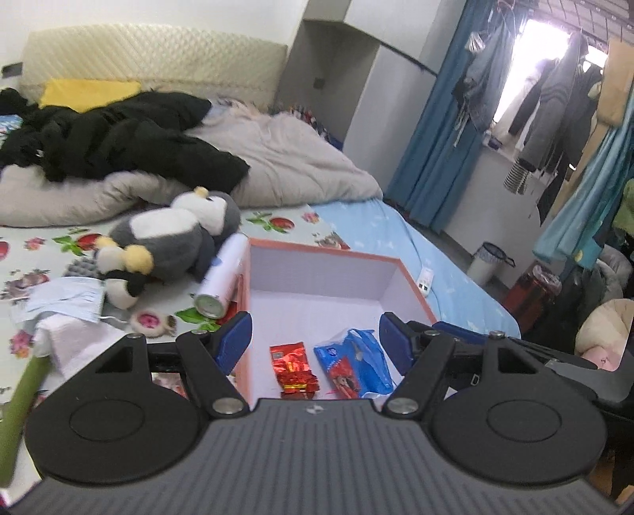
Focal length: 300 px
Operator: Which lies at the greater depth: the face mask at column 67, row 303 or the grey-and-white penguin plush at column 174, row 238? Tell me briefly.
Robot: I think the grey-and-white penguin plush.
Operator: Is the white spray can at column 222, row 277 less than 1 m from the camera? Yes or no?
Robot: yes
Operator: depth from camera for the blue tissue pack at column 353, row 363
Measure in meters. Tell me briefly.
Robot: Roughly 0.441 m.
